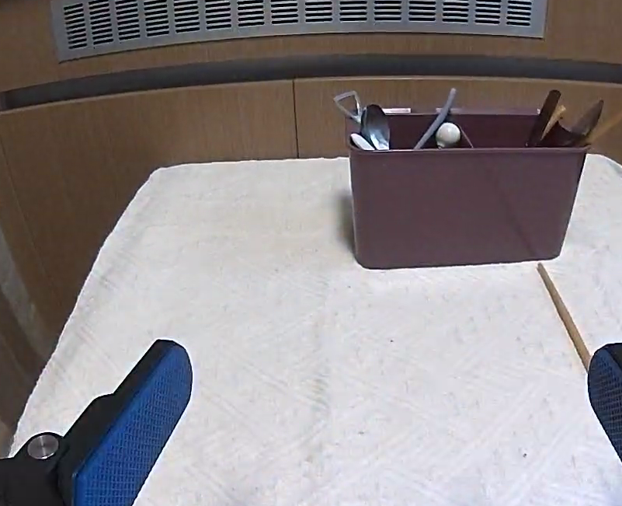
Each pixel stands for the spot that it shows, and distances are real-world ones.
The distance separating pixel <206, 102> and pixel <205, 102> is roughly 1 millimeter.
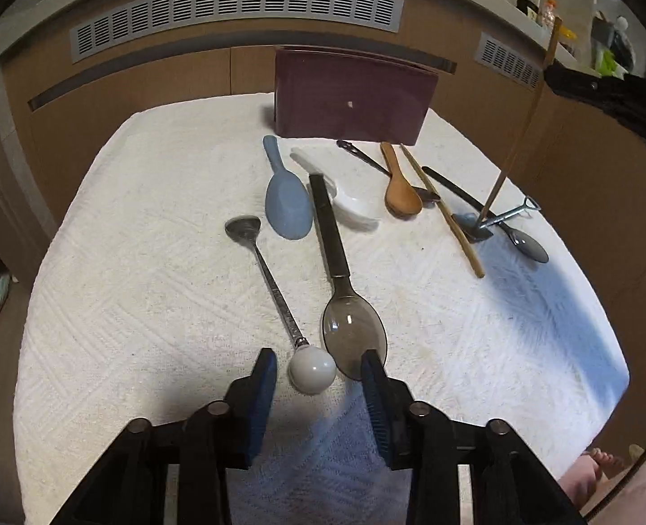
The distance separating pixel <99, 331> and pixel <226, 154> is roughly 203 millimeters.
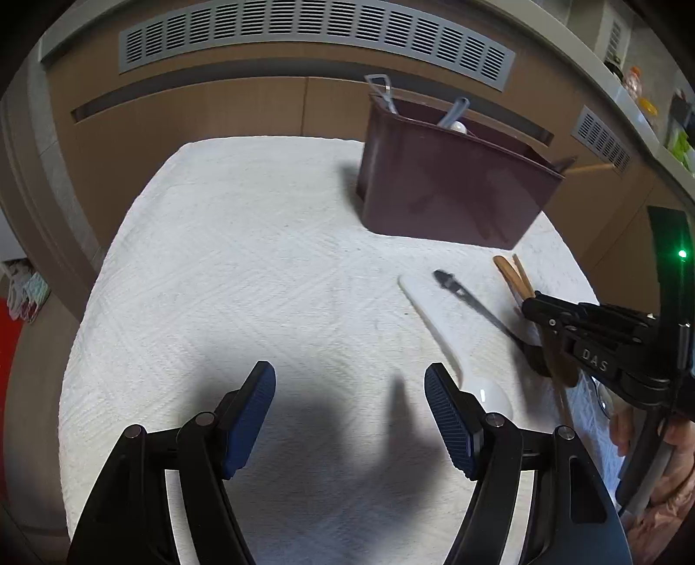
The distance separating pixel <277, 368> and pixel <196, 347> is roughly 53 millimeters.
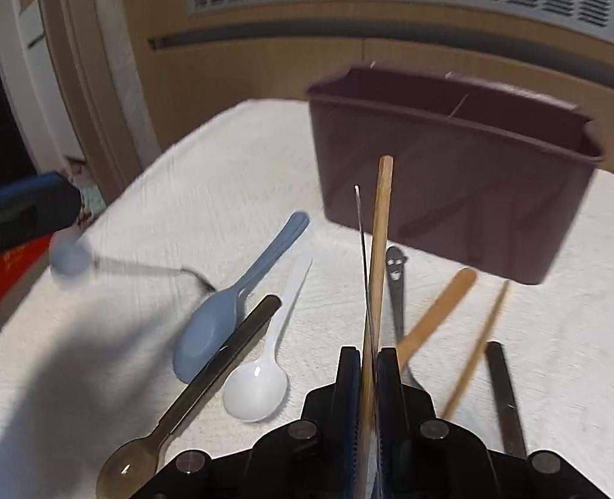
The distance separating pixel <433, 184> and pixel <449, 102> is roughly 78 millimeters.
